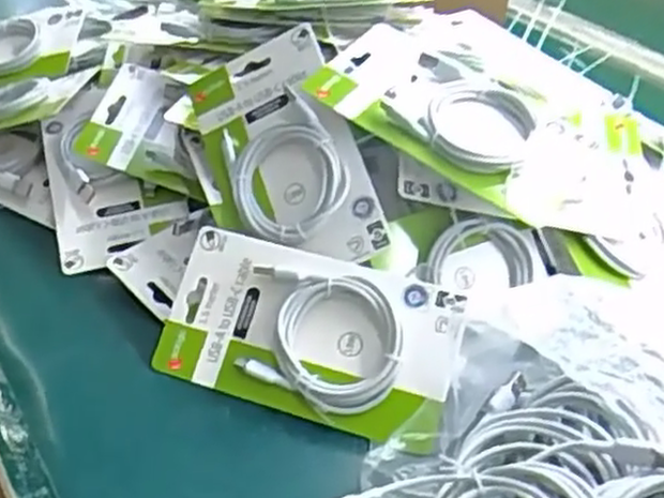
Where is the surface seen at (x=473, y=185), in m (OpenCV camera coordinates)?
(0.089, -0.040, 0.527)

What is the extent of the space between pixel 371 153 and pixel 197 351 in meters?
0.181

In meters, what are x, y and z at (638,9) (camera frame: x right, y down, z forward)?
(0.542, -0.426, 1.508)

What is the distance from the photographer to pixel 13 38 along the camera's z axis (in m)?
0.804

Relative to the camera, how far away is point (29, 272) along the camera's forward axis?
23.64 inches

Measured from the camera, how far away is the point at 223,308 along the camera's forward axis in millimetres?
519

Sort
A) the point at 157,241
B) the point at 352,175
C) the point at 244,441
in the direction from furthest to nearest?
the point at 157,241 → the point at 352,175 → the point at 244,441

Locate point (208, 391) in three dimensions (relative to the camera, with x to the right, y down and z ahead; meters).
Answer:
(-0.077, 0.089, 0.503)

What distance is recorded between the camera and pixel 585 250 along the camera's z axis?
573 mm

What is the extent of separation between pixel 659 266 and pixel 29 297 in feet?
1.447

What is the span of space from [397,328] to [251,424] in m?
0.105

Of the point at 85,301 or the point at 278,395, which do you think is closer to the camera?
the point at 278,395

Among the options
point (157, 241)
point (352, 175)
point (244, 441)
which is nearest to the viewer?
point (244, 441)

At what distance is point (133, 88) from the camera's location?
65.6 centimetres

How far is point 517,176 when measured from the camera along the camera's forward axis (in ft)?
1.703

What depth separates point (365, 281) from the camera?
50.9 centimetres

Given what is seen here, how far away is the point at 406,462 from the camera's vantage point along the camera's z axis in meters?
0.464

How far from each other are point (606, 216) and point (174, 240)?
0.985ft

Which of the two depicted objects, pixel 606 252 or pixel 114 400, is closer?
pixel 114 400

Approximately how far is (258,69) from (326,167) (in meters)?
0.101

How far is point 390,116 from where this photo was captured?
1.752 ft

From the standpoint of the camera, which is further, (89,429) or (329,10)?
(329,10)

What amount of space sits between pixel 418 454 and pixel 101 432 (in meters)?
0.188
